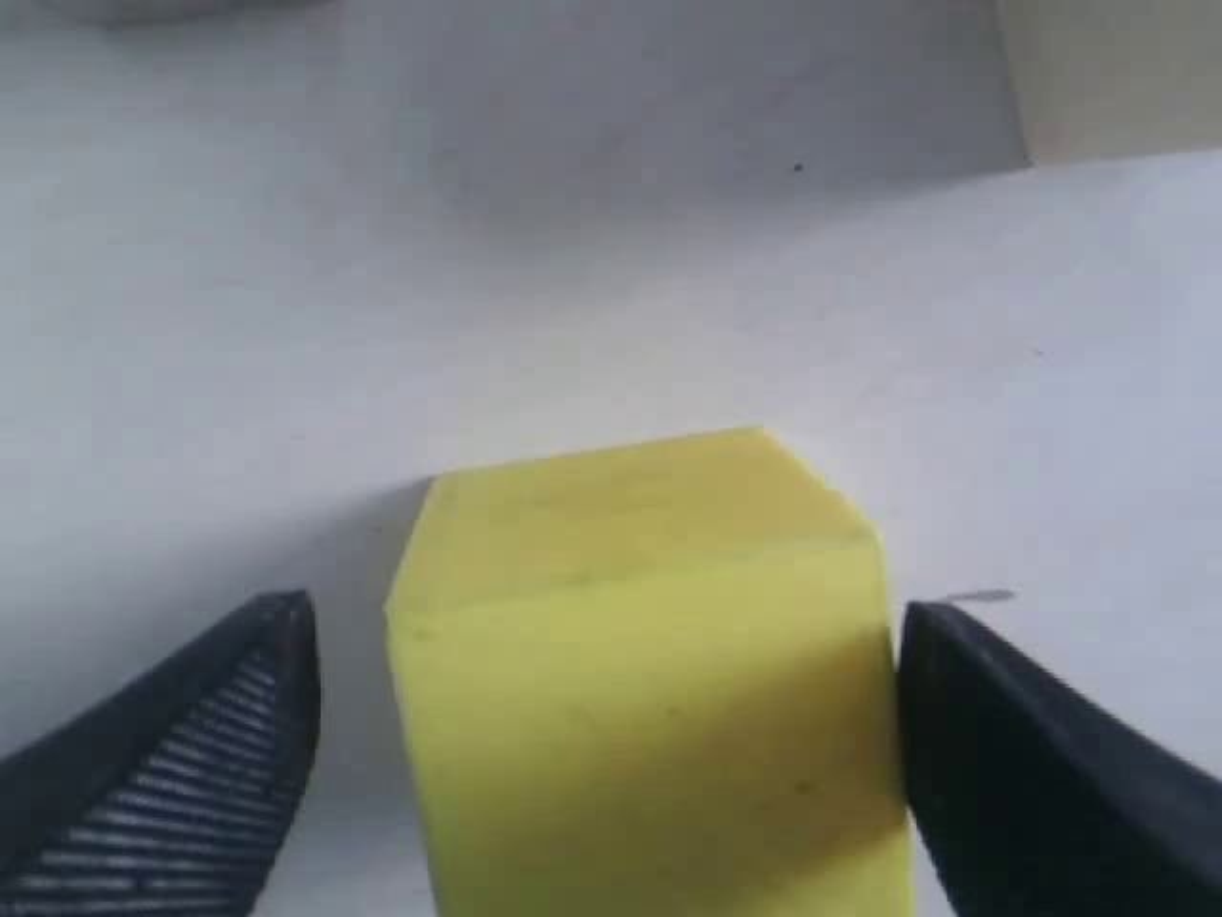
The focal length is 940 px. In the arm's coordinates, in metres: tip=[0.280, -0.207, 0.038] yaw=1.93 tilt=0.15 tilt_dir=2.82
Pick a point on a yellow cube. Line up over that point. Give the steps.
Yellow cube: pixel (642, 648)
Spot straight below the gripper: (620, 666)
Error right in the image ≈ 0.001 m
Error up in the image ≈ 0.007 m
Image right, in the arm's axes = (cos(yaw), sin(yaw)) = (cos(1.93), sin(1.93)) = (-0.352, 0.936)
Image up, in the arm's axes = (-sin(yaw), cos(yaw)) = (-0.936, -0.352)
Move = error right × image right + error up × image up = 0.001 × (-0.352, 0.936) + 0.007 × (-0.936, -0.352) = (-0.007, -0.002) m
Goal = tip + move = (0.280, -0.207) + (-0.007, -0.002) = (0.273, -0.209) m
Distance to move = √((-0.007)² + (-0.002)²) = 0.007 m
Lined up before the move (within 0.02 m)? 0.007 < 0.02, so yes
